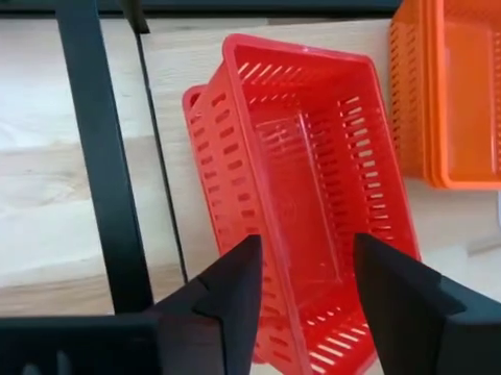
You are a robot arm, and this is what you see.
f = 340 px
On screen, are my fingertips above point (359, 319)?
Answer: Yep.
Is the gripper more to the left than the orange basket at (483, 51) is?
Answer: Yep.
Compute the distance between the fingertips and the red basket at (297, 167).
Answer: About 16.4 centimeters from the red basket at (297, 167).
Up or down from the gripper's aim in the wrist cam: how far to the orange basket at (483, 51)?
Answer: Move 7.1 centimeters up.
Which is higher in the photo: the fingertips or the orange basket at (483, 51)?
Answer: The orange basket at (483, 51) is higher in the photo.
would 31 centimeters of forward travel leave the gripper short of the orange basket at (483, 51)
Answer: Nope.
